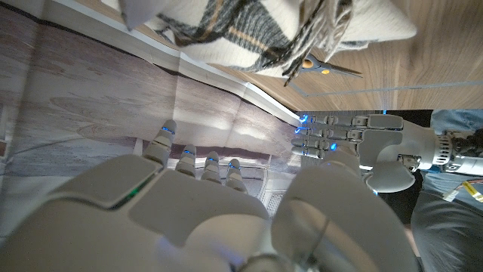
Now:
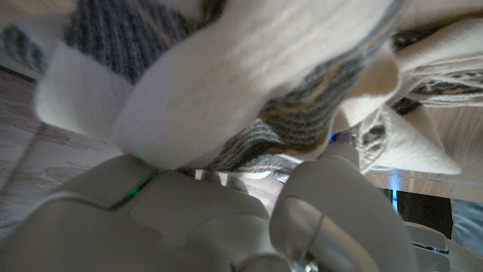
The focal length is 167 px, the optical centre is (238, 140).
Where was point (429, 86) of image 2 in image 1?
out of view
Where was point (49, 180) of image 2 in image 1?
[57, 109]
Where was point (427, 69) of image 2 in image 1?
out of view
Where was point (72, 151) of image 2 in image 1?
[70, 82]
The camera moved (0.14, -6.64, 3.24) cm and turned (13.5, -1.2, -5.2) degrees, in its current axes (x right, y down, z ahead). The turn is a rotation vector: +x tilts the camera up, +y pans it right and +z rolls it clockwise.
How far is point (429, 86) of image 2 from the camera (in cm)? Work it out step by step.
In image 1: out of view, so can't triangulate
Estimated depth: about 15.5 cm
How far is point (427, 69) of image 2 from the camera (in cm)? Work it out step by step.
In image 1: out of view, so can't triangulate
Estimated depth: about 13.4 cm
